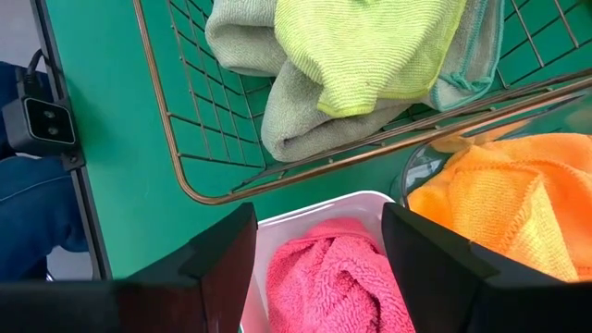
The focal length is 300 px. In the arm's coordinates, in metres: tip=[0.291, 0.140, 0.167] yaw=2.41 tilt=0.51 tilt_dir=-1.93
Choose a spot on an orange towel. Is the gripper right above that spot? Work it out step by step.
Orange towel: pixel (509, 194)
Going straight down, the gripper lands at: (339, 210)
Error right in the image: about 0.101 m
Error up in the image: about 0.010 m
Image right, in the arm's axes = (cos(yaw), sin(yaw)) = (cos(2.41), sin(2.41)) = (-0.744, 0.668)
Image up, in the arm's axes = (-sin(yaw), cos(yaw)) = (-0.668, -0.744)
Move = error right * image right + error up * image up = 0.101 * (-0.744, 0.668) + 0.010 * (-0.668, -0.744) = (-0.082, 0.060) m
Target = tip + move = (0.291, 0.140) + (-0.082, 0.060) = (0.209, 0.200) m
Distance to move = sqrt((-0.082)^2 + 0.060^2) = 0.102 m
Lined up (within 0.02 m)? 0.102 >= 0.02, so no
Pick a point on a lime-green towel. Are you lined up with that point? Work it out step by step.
Lime-green towel: pixel (366, 45)
Going straight down, the gripper lands at: (339, 210)
Error right in the image: about 0.020 m
Error up in the image: about 0.097 m
Image right, in the arm's axes = (cos(yaw), sin(yaw)) = (cos(2.41), sin(2.41)) = (-0.744, 0.668)
Image up, in the arm's axes = (-sin(yaw), cos(yaw)) = (-0.668, -0.744)
Move = error right * image right + error up * image up = 0.020 * (-0.744, 0.668) + 0.097 * (-0.668, -0.744) = (-0.080, -0.059) m
Target = tip + move = (0.291, 0.140) + (-0.080, -0.059) = (0.211, 0.081) m
Distance to move = sqrt((-0.080)^2 + (-0.059)^2) = 0.099 m
Lined up (within 0.02 m)? 0.099 >= 0.02, so no
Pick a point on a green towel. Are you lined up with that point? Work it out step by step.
Green towel: pixel (467, 73)
Going straight down, the gripper lands at: (339, 210)
Error right in the image: about 0.109 m
Error up in the image: about 0.115 m
Image right, in the arm's axes = (cos(yaw), sin(yaw)) = (cos(2.41), sin(2.41)) = (-0.744, 0.668)
Image up, in the arm's axes = (-sin(yaw), cos(yaw)) = (-0.668, -0.744)
Move = error right * image right + error up * image up = 0.109 * (-0.744, 0.668) + 0.115 * (-0.668, -0.744) = (-0.158, -0.013) m
Target = tip + move = (0.291, 0.140) + (-0.158, -0.013) = (0.133, 0.127) m
Distance to move = sqrt((-0.158)^2 + (-0.013)^2) = 0.159 m
Lined up (within 0.02 m)? 0.159 >= 0.02, so no
